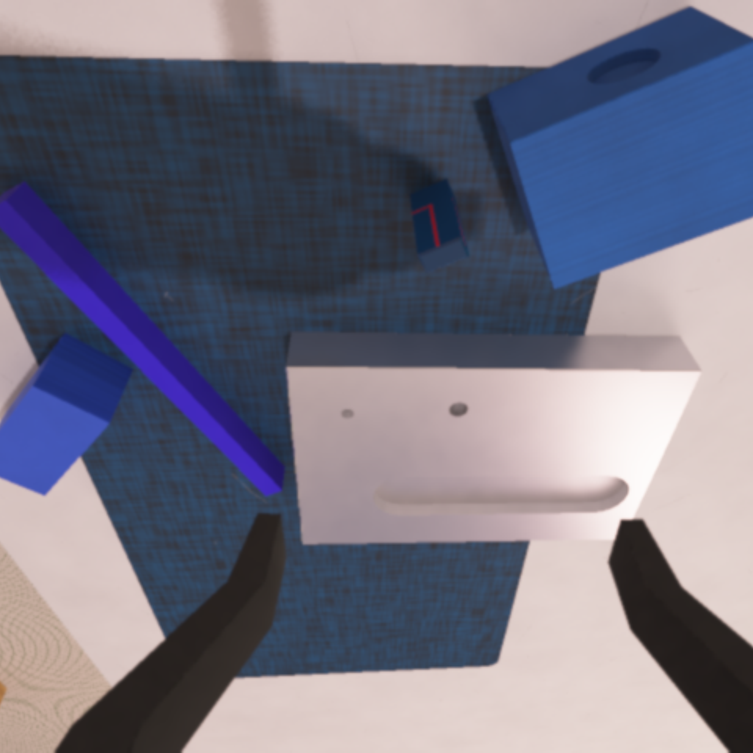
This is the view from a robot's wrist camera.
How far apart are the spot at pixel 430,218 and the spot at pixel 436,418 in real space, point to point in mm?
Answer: approx. 105mm
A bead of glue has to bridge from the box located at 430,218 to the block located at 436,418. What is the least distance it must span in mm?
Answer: approx. 63mm
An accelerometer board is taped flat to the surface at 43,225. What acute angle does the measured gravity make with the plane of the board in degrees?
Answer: approx. 1°
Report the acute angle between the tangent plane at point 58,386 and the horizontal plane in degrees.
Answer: approx. 90°
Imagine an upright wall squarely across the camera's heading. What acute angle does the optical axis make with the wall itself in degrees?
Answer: approx. 41°
